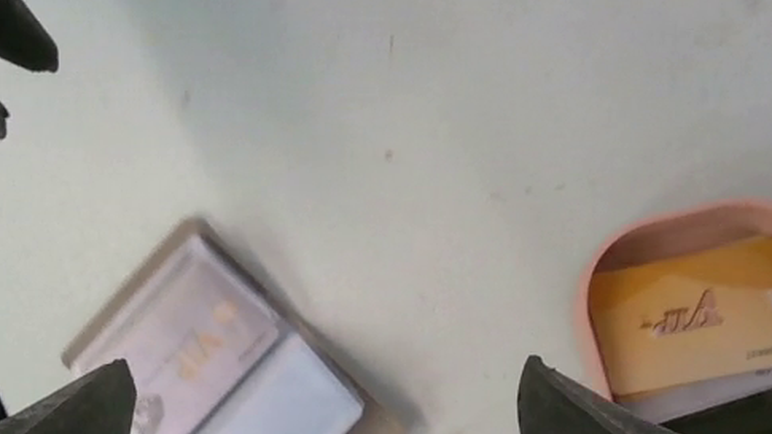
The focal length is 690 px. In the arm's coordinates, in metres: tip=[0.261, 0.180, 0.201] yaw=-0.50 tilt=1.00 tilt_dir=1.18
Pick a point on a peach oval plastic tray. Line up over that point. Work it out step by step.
Peach oval plastic tray: pixel (725, 221)
Going straight down, the gripper lands at: (390, 374)
Error right in the picture: about 0.146 m
Error up in the picture: about 0.065 m
Picture right, in the arm's axes = (cos(yaw), sin(yaw)) = (cos(-0.50), sin(-0.50)) = (0.878, -0.479)
Picture up, in the arm's axes = (-sin(yaw), cos(yaw)) = (0.479, 0.878)
Move = error right * picture right + error up * picture up = 0.146 * (0.878, -0.479) + 0.065 * (0.479, 0.878) = (0.159, -0.013) m
Goal = tip + move = (0.261, 0.180) + (0.159, -0.013) = (0.420, 0.167) m
Length of the move = sqrt(0.159^2 + (-0.013)^2) = 0.160 m
Lined up already (within 0.02 m)? 0.160 >= 0.02, so no
